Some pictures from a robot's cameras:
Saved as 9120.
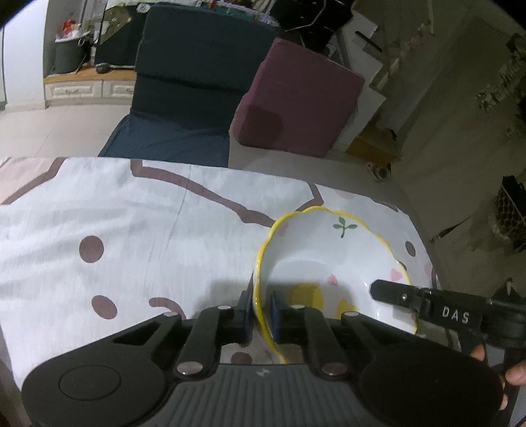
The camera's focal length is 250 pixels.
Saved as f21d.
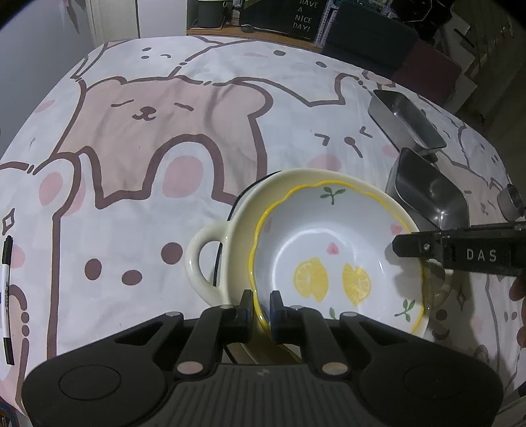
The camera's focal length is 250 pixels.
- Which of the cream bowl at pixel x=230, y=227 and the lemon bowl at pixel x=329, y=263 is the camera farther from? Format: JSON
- {"result": "lemon bowl"}
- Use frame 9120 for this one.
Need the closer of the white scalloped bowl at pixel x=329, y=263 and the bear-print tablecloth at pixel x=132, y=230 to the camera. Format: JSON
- {"result": "bear-print tablecloth"}
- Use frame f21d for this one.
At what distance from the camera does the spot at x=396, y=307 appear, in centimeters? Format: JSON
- {"result_cm": 18.0}
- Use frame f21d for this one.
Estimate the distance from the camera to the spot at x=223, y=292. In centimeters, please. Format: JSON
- {"result_cm": 14.8}
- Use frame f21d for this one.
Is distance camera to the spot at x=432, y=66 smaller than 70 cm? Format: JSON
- {"result": false}
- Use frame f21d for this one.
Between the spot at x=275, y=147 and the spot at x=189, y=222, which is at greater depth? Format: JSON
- {"result": "spot at x=275, y=147"}
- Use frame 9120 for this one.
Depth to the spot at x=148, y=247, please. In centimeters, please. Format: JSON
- {"result_cm": 16.3}
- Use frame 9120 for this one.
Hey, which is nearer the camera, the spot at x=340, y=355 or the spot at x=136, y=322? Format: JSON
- {"result": "spot at x=340, y=355"}
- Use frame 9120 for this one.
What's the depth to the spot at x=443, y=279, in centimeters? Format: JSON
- {"result_cm": 170.0}
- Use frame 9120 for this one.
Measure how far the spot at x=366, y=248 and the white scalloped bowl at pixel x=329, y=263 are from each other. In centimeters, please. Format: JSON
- {"result_cm": 3.7}
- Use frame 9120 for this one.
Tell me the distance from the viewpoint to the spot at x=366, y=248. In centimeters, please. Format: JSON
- {"result_cm": 20.3}
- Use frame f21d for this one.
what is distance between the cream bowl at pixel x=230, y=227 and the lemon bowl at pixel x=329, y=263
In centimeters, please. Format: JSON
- {"result_cm": 9.0}
